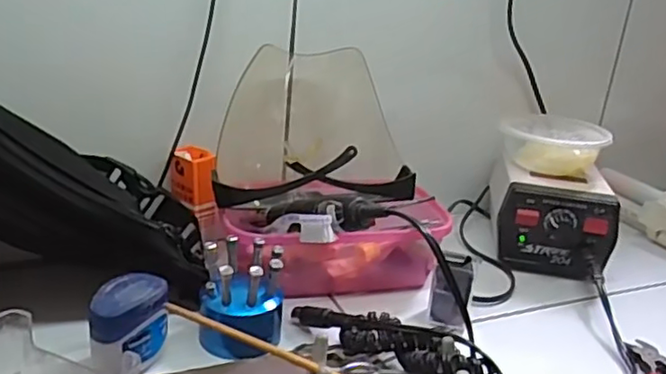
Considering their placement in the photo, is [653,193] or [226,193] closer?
[226,193]

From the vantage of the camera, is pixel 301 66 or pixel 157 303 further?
pixel 301 66

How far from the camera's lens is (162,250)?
1.496 feet

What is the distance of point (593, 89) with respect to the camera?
76.1 centimetres

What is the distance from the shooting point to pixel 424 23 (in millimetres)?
679

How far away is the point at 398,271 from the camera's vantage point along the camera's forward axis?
21.25 inches

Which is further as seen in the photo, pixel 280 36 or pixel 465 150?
pixel 465 150

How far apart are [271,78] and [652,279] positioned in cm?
47.3

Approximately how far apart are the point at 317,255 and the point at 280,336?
3.19 inches

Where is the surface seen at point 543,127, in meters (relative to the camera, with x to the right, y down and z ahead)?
(0.233, -0.066, 0.703)

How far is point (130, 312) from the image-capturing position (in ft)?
1.28

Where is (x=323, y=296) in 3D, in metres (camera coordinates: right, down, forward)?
(-0.008, 0.090, 0.524)

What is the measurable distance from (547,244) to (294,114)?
0.26 metres

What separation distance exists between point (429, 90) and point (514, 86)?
0.09 meters

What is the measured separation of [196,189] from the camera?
53.3cm

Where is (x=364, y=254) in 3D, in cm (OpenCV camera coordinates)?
(2.5, 5.5, 51.8)

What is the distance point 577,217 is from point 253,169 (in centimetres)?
29.0

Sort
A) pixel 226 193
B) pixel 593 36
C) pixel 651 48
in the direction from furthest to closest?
pixel 651 48 → pixel 593 36 → pixel 226 193

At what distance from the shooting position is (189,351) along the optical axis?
442 mm

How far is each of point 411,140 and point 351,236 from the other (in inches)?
9.59

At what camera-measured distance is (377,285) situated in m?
0.55

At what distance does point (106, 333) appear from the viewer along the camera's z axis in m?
0.39

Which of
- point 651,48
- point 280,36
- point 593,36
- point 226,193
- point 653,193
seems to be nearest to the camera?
point 226,193
